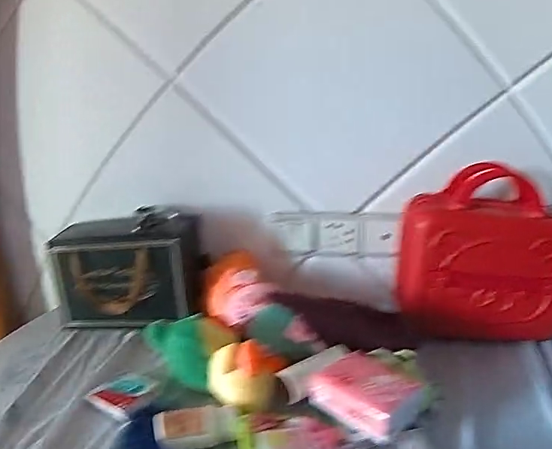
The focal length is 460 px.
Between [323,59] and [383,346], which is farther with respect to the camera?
[323,59]

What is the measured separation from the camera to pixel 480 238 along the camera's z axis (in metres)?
0.659

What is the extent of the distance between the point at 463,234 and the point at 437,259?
0.185 feet

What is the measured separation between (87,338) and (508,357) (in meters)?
0.753

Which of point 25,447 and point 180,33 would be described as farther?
point 180,33

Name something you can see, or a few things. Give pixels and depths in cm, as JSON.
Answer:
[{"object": "yellow plush", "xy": [240, 377], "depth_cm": 56.2}, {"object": "red toy case", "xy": [488, 268], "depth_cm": 66.7}, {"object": "dark tin box", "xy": [119, 280], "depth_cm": 79.4}, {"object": "pink box", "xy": [368, 392], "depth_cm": 50.7}]

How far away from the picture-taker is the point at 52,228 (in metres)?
0.916

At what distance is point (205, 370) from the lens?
58.9cm

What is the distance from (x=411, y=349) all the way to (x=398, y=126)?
0.398m

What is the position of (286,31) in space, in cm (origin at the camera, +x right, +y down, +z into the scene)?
(0.2, -34.0, 77.0)

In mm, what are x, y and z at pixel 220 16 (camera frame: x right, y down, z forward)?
(-115, -375, 772)

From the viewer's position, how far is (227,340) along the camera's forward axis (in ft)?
1.999

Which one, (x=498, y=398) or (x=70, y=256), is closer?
(x=498, y=398)

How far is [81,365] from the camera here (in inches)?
28.24

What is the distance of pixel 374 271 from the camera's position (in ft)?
2.846

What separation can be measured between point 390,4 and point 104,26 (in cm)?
51.6

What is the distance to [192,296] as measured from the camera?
0.827 m

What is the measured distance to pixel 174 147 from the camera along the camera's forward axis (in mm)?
848
